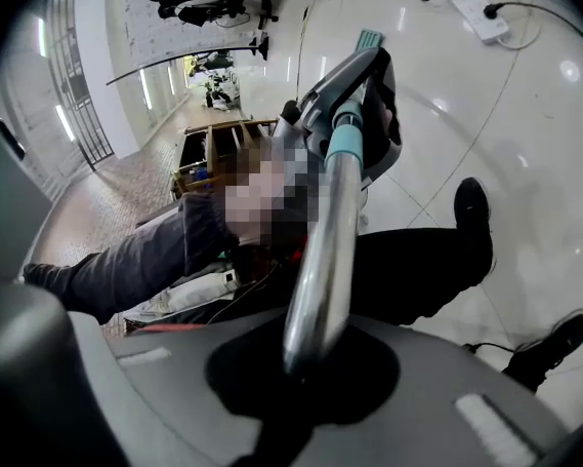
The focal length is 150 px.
The camera sees the point at x=321, y=137 at a depth of 6.0 inches.
As for the point at x=219, y=308 and the point at x=423, y=209, the farther away is the point at x=219, y=308.
The point at x=318, y=143 has a depth from the camera of 5.9 inches.
The point at x=410, y=194 lies at roughly 18.2 inches from the camera.
Between the point at x=423, y=209 and the point at x=294, y=134, the distance is 21.0 inches.
